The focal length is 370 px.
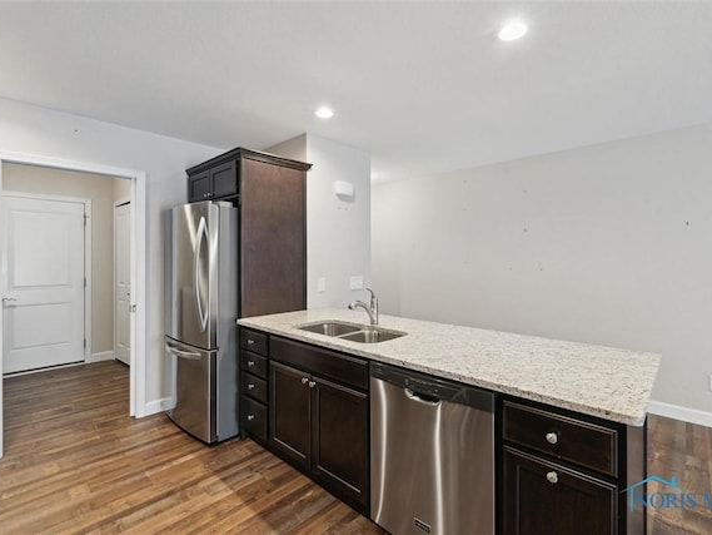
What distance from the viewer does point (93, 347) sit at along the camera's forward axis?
4.83 m

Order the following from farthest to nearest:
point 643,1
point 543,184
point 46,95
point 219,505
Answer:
point 543,184, point 46,95, point 219,505, point 643,1

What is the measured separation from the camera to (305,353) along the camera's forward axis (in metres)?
2.21

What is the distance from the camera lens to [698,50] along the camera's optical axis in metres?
1.94

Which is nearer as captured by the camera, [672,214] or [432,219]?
[672,214]

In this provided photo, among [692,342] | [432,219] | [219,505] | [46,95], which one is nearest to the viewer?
[219,505]

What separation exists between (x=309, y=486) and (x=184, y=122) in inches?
112

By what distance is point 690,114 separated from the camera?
2.82 meters

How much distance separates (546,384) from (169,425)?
298 centimetres

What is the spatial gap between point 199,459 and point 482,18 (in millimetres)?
3099

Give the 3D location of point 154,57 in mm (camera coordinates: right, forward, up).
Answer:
(-1111, 2047, 1160)

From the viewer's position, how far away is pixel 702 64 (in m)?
2.08

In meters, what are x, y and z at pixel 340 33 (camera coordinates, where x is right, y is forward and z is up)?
(-0.07, 1.83, 1.16)

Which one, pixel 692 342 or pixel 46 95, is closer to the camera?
pixel 46 95

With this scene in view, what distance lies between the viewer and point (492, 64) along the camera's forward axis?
2117 mm

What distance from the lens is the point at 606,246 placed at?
11.5 ft

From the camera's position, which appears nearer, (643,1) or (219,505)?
(643,1)

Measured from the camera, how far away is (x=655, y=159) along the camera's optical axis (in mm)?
3230

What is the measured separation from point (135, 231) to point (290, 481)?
243cm

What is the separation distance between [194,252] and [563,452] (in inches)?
102

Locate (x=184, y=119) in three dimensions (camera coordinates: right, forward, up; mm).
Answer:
(-1373, 2969, 1183)

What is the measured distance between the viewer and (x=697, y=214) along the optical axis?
304cm

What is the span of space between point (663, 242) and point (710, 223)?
0.33 metres
